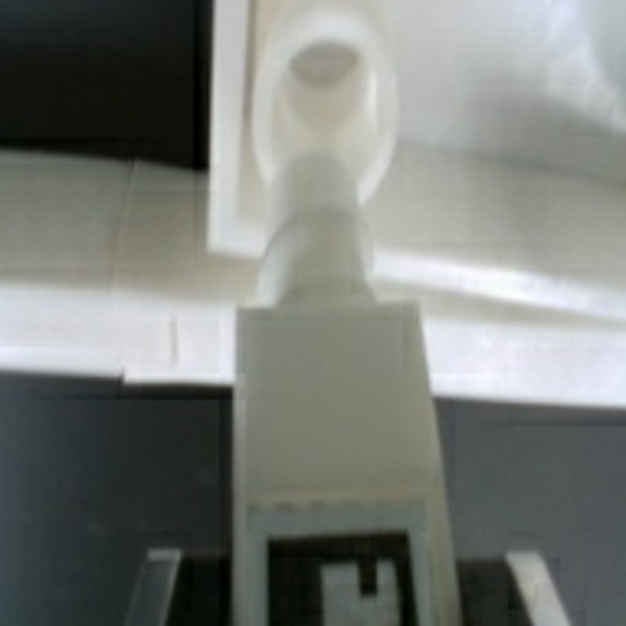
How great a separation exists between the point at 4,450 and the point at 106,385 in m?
0.056

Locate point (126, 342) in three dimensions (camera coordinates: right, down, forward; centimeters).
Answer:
(-5.3, 0.5, 14.7)

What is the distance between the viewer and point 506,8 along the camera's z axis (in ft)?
0.451

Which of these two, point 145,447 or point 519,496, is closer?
point 145,447

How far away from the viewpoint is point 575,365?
0.160 meters

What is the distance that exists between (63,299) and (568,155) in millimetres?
148

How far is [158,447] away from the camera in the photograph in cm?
22.5

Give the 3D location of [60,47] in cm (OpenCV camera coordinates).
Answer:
(-6.8, -4.0, 14.0)

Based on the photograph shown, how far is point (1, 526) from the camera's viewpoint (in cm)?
24.8

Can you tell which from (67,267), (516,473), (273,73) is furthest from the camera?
(516,473)

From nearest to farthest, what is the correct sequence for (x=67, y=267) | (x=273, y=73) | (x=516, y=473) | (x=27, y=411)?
(x=273, y=73) → (x=67, y=267) → (x=27, y=411) → (x=516, y=473)

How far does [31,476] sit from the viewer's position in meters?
0.231

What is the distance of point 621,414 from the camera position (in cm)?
22.6

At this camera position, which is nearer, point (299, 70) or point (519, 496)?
point (299, 70)

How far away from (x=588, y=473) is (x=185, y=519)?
0.630ft

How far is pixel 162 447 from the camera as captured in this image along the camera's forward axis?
225 millimetres

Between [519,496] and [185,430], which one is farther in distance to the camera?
[519,496]

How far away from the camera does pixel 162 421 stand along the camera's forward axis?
217mm

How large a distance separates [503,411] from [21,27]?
19.1cm

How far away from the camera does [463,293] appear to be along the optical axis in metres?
0.147

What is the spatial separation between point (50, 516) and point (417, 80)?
0.206 m

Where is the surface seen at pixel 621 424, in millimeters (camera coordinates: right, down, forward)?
(134, 27, 229)

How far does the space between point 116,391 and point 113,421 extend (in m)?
0.012
